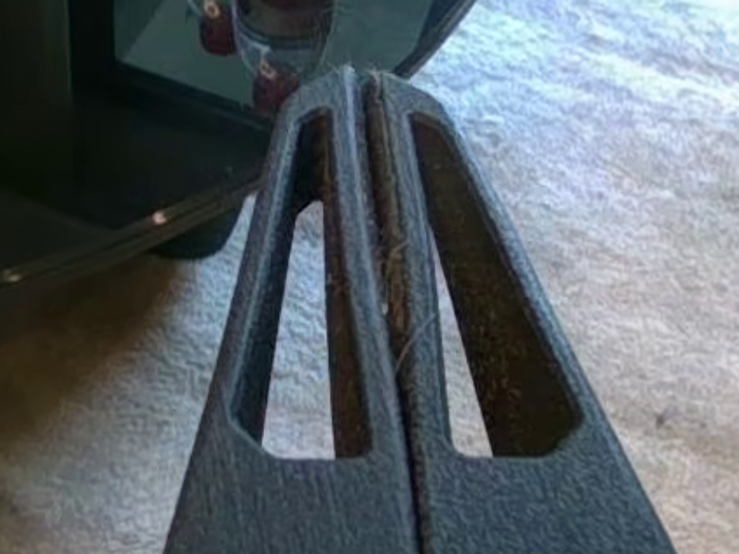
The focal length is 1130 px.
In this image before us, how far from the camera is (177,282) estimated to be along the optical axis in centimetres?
93.6

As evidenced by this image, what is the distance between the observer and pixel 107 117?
457 millimetres

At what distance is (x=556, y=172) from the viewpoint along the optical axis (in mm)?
1077

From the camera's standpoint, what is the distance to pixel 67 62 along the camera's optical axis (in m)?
0.474

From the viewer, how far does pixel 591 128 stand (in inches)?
43.98

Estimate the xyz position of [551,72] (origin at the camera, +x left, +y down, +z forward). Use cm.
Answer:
(-18.3, -21.0, 115.6)

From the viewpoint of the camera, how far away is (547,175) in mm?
1073

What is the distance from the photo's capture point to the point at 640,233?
3.432 feet

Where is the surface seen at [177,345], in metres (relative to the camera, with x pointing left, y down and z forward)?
(0.155, 0.053, 0.900)

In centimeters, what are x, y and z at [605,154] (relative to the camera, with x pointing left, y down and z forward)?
(-22.4, -11.9, 109.7)

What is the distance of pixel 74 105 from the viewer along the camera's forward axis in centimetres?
45.8

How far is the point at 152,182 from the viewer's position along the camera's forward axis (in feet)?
1.446
